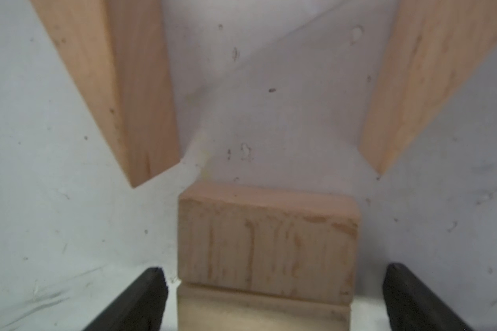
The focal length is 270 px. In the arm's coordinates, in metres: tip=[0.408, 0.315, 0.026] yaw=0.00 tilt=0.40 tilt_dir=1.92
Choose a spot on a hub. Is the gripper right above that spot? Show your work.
Hub: at (266, 242)
Going straight down, the gripper lands at: (273, 282)
Offset right in the image: about -0.002 m
Offset up in the image: about 0.017 m
Image right, in the arm's axes = (cos(yaw), sin(yaw)) = (cos(0.00), sin(0.00)) = (1.000, 0.000)
Image up, in the arm's axes = (-sin(yaw), cos(yaw)) = (0.000, 1.000)
Move = offset right * image right + offset up * image up = -0.002 * (1.000, 0.000) + 0.017 * (0.000, 1.000) = (-0.002, 0.017) m
Goal = tip + move = (0.408, 0.315) + (-0.002, 0.017) = (0.406, 0.332) m
Distance to move = sqrt((-0.002)^2 + 0.017^2) = 0.017 m
Lined up (within 0.02 m)? 0.017 < 0.02, so yes
